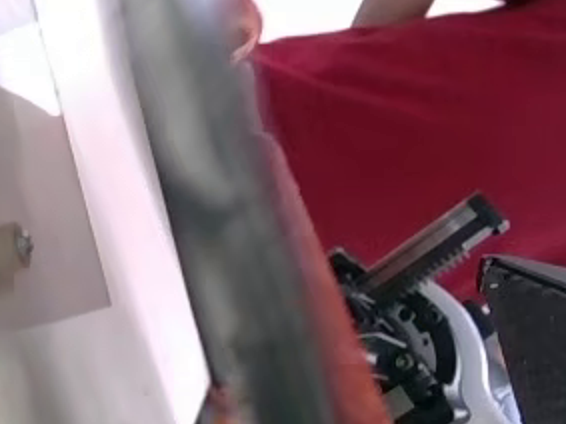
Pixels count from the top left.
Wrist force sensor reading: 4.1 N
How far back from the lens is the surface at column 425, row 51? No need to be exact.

about 0.87 meters

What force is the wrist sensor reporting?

4.1 N

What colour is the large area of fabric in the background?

The fabric is deep red.

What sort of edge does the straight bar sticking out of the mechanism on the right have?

A toothed, comb-like edge

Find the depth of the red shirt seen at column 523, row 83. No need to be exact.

about 0.87 meters

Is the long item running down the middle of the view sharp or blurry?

Blurry

